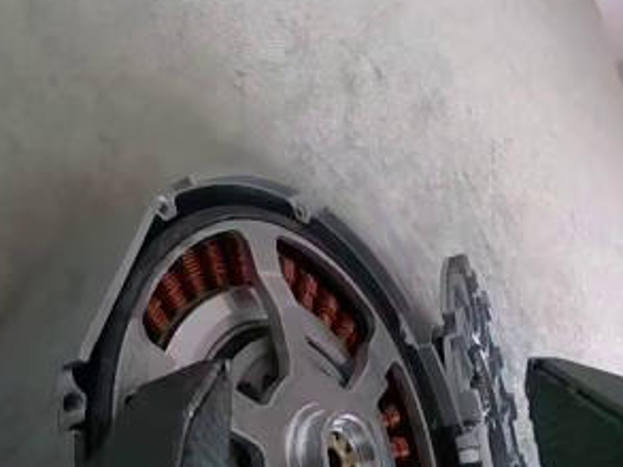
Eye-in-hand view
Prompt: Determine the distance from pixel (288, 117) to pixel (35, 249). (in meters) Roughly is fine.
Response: Roughly 0.09 meters

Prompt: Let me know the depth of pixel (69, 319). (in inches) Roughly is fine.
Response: Roughly 4 inches

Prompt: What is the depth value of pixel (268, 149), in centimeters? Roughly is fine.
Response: Roughly 19 centimeters

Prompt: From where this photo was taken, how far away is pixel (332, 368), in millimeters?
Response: Roughly 161 millimeters

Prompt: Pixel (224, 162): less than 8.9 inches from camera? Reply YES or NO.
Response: YES

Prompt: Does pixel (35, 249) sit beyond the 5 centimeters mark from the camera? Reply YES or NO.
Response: YES

